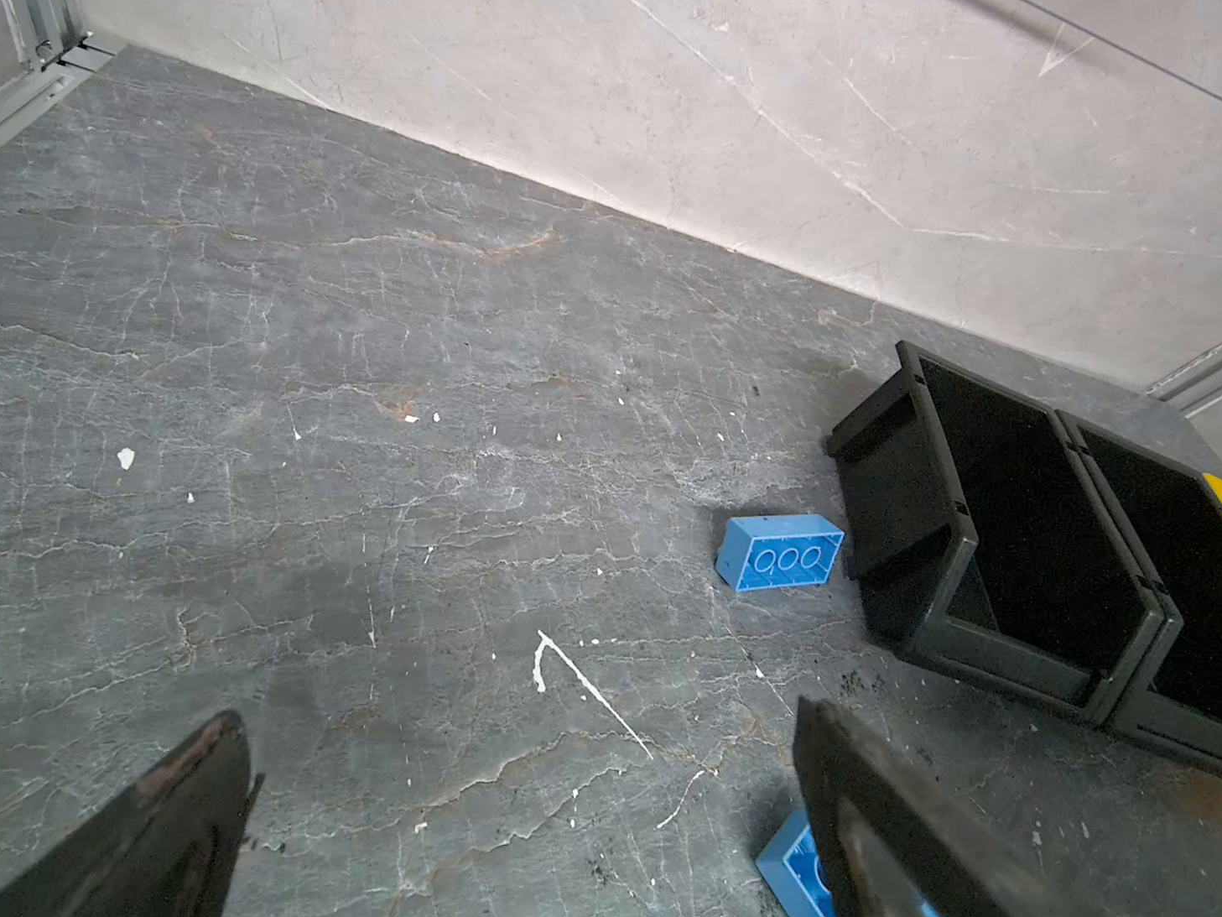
What's the distance from my viewpoint to the outer black bin at 994,569?
37.0 centimetres
Before I do anything, I need to know how wide the blue lego at 776,551 is.
3.8 centimetres
How far does the blue lego at 776,551 extend at its longest?
6.9 centimetres
How much distance separates the camera from the blue lego at 776,551?
30.3 centimetres
